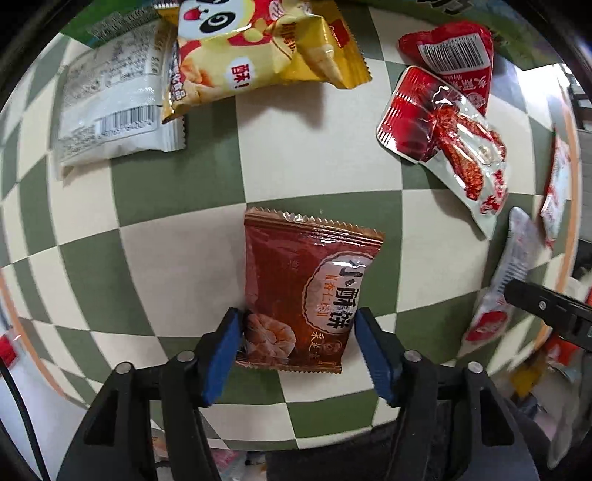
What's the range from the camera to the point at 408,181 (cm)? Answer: The point at 408,181 sits about 9.7cm away.
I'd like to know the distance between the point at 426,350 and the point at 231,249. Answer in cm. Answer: ~14.8cm
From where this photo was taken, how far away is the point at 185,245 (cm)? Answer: Roughly 10.0cm.
